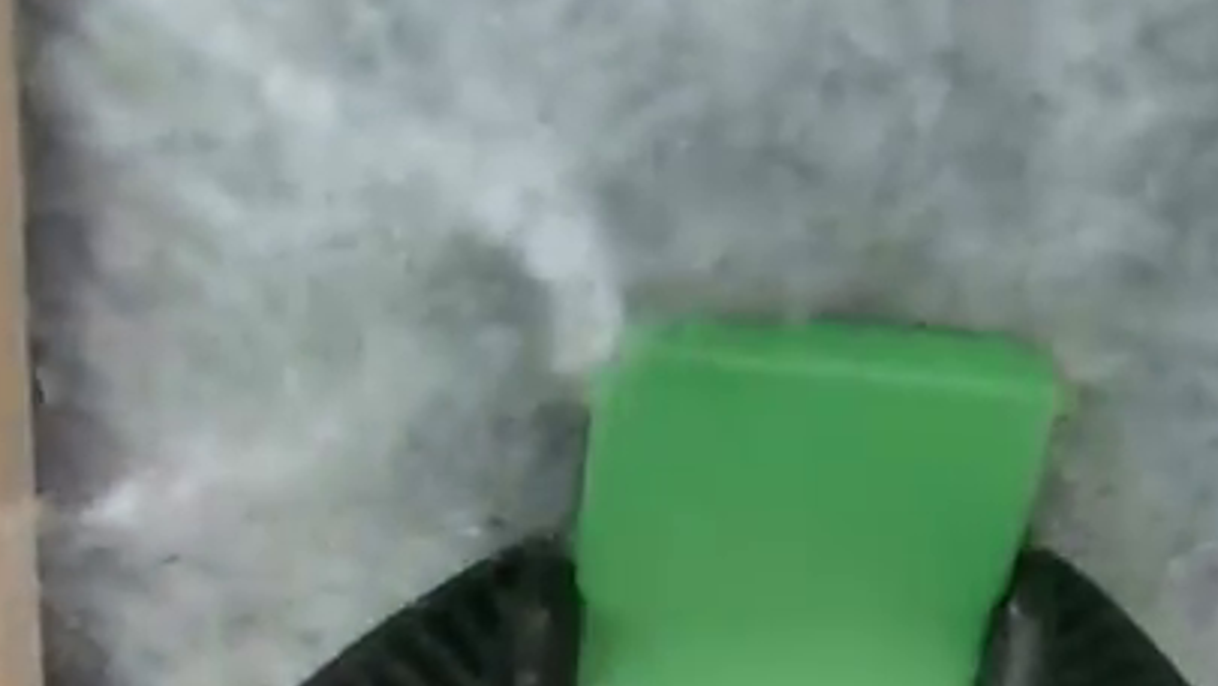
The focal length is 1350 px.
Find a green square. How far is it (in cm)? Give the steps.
Location: (819, 503)
Opposite edges: (582, 496), (1022, 547)
Apparent span = sqrt((1022 - 582)^2 + (547 - 496)^2) = 443 px
Physical span ≈ 3.5 cm
Depth = focal length * physical span / apparent span = 1350 * 3.5 / 443 = 10.7 cm
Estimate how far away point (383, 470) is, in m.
0.115
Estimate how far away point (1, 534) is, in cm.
11.1
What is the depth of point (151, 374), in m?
0.112
